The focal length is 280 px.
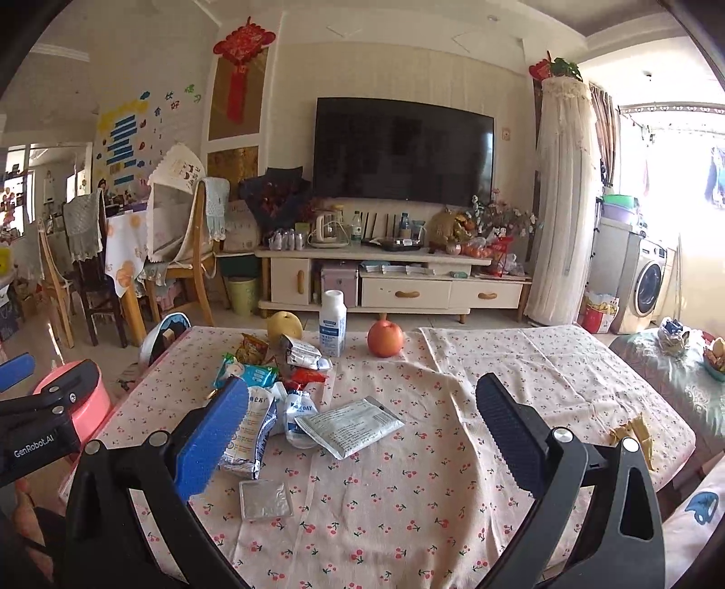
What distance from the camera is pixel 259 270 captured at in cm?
170.4

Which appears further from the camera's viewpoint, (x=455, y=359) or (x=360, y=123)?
(x=360, y=123)

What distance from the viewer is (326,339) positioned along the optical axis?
0.579m

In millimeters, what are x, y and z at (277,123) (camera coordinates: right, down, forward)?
(-592, -1211, 1567)

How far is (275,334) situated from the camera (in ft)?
1.900

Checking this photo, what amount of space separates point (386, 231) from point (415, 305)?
557mm

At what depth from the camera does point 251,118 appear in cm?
152.9

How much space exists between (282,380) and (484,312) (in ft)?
5.789

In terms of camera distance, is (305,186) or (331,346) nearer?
(331,346)

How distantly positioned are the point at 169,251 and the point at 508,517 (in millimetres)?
1767

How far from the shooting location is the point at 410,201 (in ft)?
5.906

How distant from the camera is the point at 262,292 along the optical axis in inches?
69.87

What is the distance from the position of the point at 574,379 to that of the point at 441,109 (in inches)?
70.46

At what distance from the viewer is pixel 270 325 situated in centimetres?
58.8

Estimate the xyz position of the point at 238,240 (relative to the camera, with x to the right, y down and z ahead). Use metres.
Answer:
(-0.826, -0.389, 1.676)

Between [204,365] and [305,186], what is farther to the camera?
[305,186]

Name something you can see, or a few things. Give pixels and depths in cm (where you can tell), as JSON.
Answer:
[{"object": "white bottle", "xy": [333, 324], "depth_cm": 56.2}, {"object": "cherry-print tablecloth", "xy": [431, 476], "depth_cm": 31.1}, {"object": "orange fruit", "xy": [385, 340], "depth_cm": 57.7}, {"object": "small silver foil packet", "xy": [265, 499], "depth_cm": 25.4}, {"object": "banana peel", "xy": [632, 435]}, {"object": "yellow pear", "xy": [284, 326], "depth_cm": 58.1}]

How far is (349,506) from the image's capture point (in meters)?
0.268
